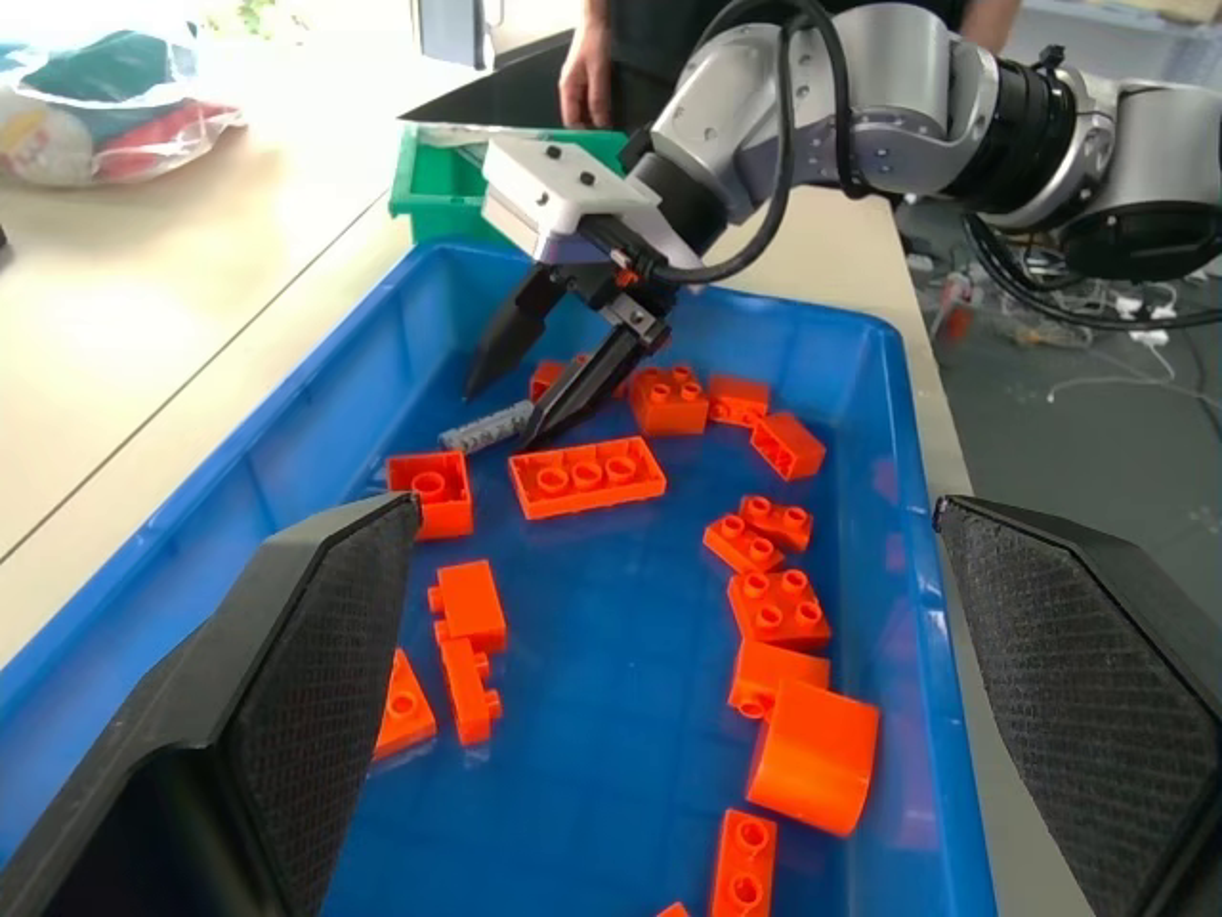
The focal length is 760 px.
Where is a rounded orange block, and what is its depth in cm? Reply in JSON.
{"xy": [812, 768], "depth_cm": 20.8}
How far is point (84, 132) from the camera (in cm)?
48.1
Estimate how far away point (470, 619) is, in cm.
24.9
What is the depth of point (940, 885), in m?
0.164
